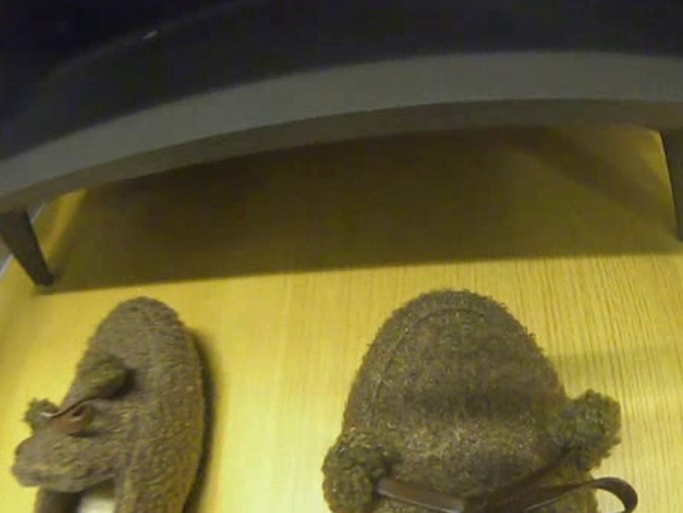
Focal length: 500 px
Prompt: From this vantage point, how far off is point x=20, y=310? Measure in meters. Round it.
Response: 0.34 meters

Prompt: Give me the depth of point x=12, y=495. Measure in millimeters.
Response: 227 millimeters

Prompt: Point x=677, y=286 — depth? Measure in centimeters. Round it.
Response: 22 centimeters

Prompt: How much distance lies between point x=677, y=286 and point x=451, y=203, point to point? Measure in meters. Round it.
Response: 0.14 meters

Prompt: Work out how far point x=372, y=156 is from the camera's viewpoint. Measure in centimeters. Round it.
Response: 33 centimeters

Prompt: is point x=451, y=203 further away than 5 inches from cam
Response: Yes

